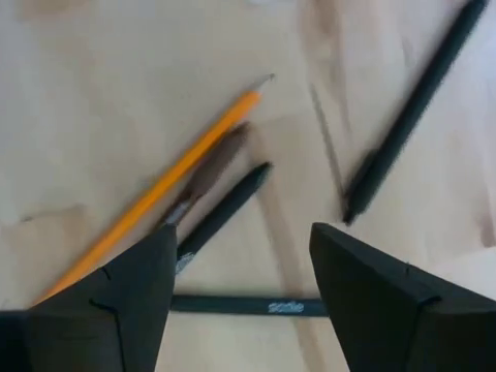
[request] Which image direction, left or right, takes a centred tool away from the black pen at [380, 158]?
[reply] Left
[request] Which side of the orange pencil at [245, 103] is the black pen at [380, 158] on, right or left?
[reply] Right
